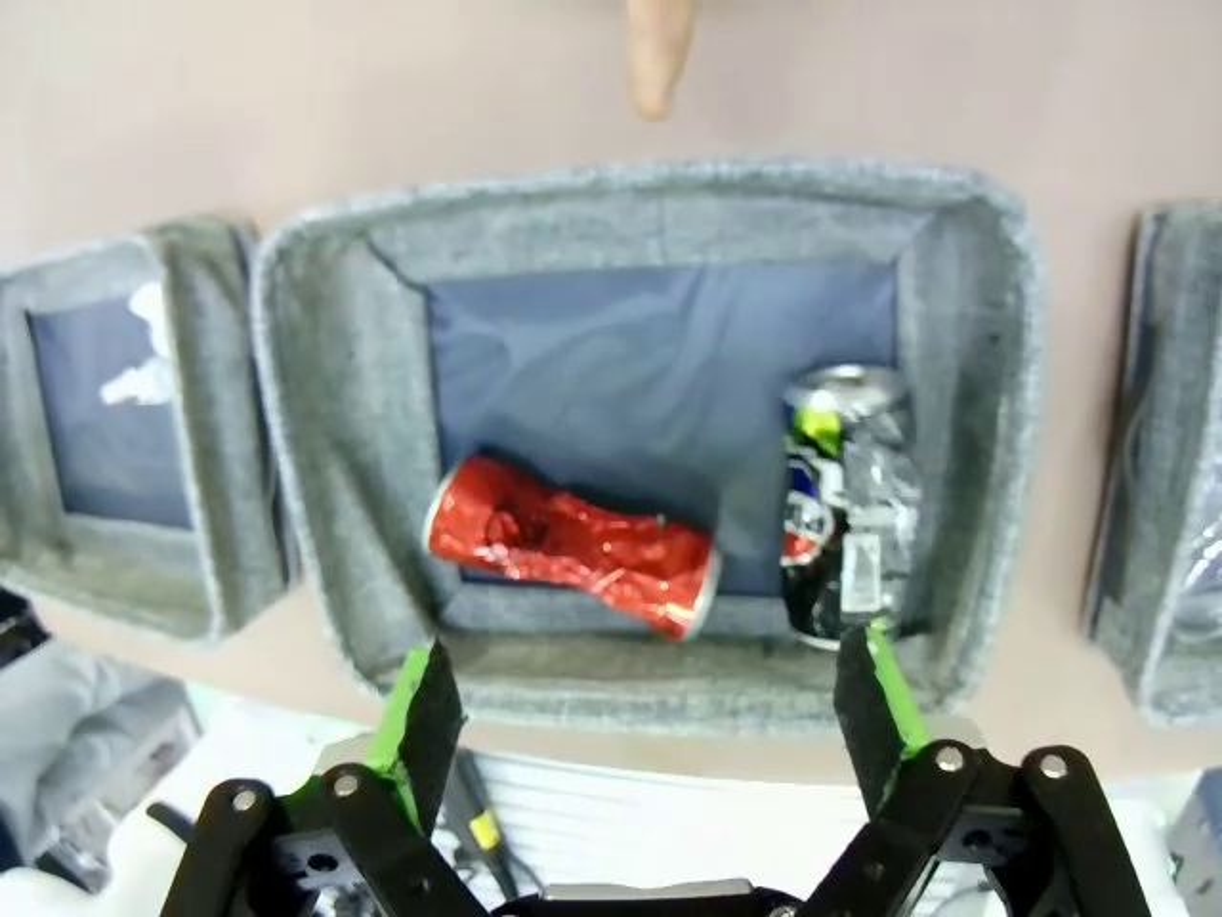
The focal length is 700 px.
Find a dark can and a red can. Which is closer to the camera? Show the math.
Dark can: pixel (844, 501), depth ≈ 26.8 cm
Red can: pixel (569, 545), depth ≈ 29.8 cm
Comparison: 26.8 < 29.8
Closer to the camera: dark can
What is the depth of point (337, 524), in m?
0.302
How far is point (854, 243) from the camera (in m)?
0.264
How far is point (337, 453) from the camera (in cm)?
30.6
